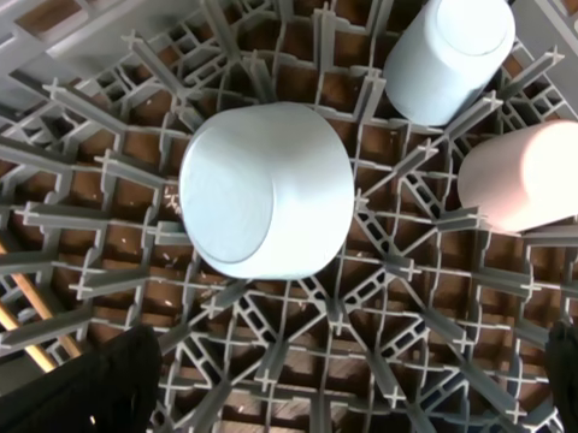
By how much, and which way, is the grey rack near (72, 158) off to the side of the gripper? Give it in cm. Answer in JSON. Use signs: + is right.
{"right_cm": -21.7}
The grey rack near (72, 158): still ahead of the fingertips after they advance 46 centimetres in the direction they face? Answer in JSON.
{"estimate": false}
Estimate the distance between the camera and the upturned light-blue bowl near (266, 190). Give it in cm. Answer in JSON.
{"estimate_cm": 20.7}
